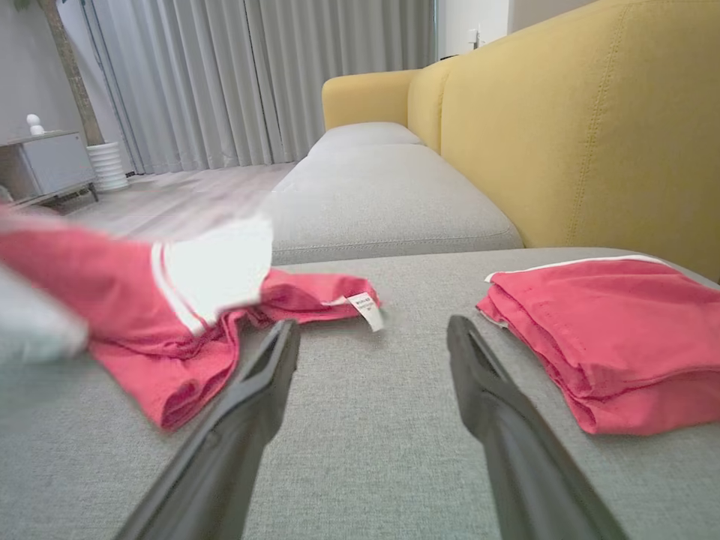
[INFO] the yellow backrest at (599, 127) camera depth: 506 mm
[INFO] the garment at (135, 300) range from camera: 289 mm
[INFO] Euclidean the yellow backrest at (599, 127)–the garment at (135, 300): 588 mm
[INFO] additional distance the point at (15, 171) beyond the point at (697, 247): 1624 mm
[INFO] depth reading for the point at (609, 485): 172 mm
